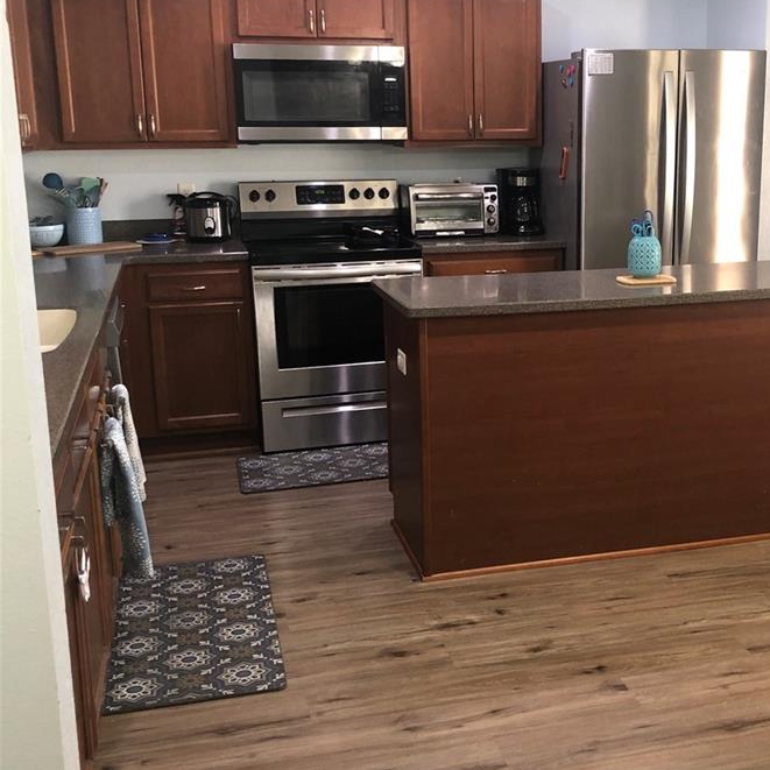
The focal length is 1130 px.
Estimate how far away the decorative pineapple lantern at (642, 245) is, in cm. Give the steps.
Edges: (644, 210), (644, 279)
Physical size: about 24.4 cm
Size in pixels = 279 - 210 = 69 px
Depth = focal length * physical size / size in pixels = 1130 * 24.4 / 69 = 399.6 cm
